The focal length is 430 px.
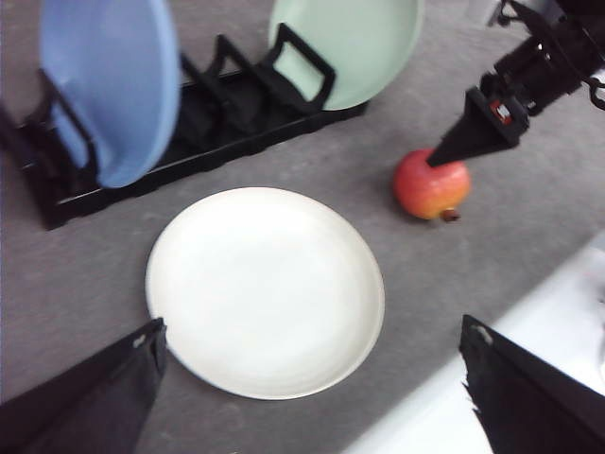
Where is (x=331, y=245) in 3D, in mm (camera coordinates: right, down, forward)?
(17, 20, 433)

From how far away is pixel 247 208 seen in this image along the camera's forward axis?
16.87 inches

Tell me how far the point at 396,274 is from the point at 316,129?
0.214m

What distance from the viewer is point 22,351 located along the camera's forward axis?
1.040 ft

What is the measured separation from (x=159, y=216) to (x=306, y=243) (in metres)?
0.145

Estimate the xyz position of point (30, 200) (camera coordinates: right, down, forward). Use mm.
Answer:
(-256, -23, 390)

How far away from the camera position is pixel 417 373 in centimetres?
38.7

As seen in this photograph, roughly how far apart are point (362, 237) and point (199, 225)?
0.559 ft

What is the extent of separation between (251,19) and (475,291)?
50.5 cm

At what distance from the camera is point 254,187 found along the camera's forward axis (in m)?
0.435

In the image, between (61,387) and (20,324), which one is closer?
(61,387)

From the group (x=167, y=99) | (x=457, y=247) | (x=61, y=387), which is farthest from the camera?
(x=457, y=247)

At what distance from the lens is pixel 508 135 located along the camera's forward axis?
1.238 feet

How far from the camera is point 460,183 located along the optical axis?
0.452 meters

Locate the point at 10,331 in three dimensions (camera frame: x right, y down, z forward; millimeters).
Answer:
(-228, 79, 323)

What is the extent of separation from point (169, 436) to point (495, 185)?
473 mm

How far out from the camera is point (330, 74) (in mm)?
496

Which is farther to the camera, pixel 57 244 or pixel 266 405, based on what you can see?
pixel 57 244

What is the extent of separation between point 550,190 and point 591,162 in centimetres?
12.7

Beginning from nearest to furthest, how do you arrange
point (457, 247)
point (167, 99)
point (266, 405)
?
1. point (167, 99)
2. point (266, 405)
3. point (457, 247)

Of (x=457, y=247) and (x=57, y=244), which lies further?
(x=457, y=247)

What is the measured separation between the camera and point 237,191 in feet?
1.401

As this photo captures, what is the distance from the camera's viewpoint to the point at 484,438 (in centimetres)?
36.6
